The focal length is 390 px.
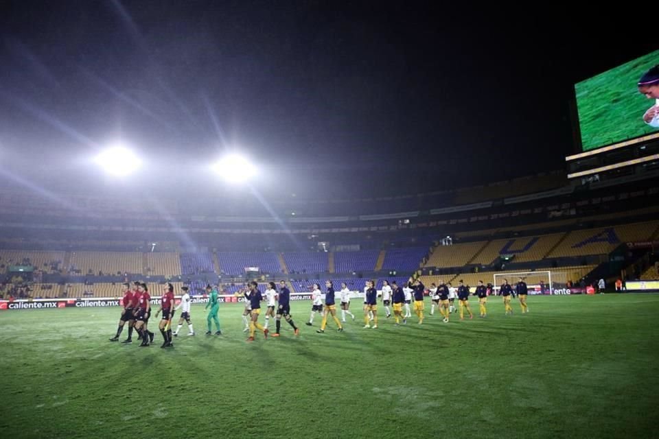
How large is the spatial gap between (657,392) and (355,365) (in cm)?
584

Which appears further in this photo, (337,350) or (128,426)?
(337,350)

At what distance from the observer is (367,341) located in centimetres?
1384

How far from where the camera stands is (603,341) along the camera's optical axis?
1225cm

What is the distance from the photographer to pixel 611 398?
6473mm

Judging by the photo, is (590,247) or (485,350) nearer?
(485,350)

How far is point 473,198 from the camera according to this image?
67812mm

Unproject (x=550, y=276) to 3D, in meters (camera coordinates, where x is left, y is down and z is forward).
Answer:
(-27.01, 6.99, 47.75)

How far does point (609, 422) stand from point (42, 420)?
839 centimetres

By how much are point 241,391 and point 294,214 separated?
68.3 meters

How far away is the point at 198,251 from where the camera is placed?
2618 inches

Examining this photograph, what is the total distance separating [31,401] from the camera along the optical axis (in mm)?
7145

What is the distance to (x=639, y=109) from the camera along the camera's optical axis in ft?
91.4

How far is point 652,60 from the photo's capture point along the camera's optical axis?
2714cm

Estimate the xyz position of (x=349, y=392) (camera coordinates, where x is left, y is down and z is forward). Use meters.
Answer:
(-0.37, 3.24, 7.35)

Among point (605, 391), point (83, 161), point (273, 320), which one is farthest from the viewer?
point (83, 161)

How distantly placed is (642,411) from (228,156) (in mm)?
40745

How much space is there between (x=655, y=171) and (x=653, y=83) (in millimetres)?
18343

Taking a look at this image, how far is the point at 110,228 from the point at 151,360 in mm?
58130

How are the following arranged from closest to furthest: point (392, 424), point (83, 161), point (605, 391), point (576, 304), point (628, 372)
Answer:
point (392, 424), point (605, 391), point (628, 372), point (576, 304), point (83, 161)

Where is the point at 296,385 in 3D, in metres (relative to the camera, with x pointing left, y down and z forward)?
(0.66, 3.37, 7.91)

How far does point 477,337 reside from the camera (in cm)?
1417
